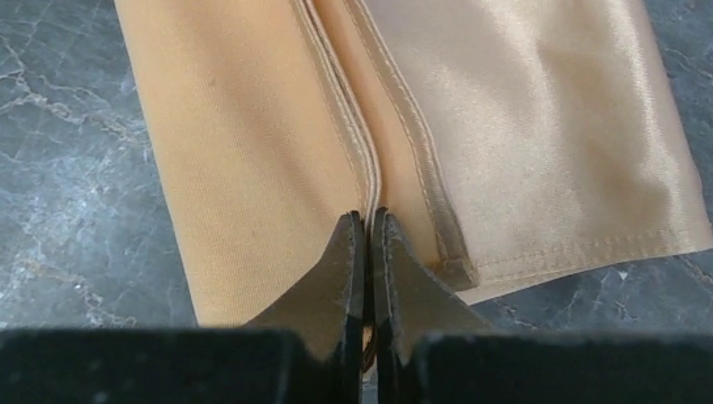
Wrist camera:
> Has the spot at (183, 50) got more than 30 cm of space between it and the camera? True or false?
false
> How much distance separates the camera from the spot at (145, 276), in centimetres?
17.4 cm.
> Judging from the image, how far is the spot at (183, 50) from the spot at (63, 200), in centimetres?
It's about 6.0 cm.
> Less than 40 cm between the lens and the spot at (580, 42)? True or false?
true
